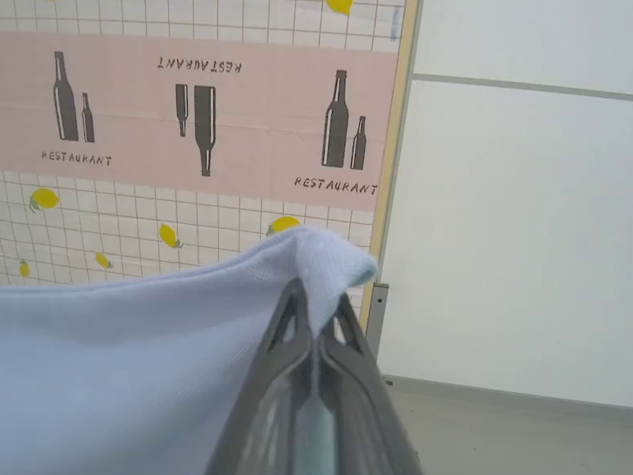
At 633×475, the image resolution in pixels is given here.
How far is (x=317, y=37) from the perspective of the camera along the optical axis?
77.6cm

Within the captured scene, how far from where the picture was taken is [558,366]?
1115mm

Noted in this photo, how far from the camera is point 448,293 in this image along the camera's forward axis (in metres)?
1.07

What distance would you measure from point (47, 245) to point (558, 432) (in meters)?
1.47

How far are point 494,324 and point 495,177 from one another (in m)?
0.40

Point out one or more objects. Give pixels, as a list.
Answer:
- garment [21,403]

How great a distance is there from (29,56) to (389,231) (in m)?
0.90

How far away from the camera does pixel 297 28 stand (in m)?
0.77

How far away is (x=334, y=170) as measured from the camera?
0.85m

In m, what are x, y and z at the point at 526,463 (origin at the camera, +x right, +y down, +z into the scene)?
(0.541, 0.580, 1.028)

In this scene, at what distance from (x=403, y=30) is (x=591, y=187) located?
57.9cm

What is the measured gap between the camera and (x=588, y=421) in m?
1.17

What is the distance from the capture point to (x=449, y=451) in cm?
104.8

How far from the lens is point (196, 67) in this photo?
0.81 m

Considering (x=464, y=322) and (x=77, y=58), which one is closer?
(x=77, y=58)

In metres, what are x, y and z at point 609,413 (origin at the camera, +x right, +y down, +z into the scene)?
(0.844, 0.505, 1.158)

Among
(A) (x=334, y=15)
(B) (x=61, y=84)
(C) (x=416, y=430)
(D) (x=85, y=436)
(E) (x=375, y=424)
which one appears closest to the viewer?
(E) (x=375, y=424)

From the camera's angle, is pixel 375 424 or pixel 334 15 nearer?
pixel 375 424
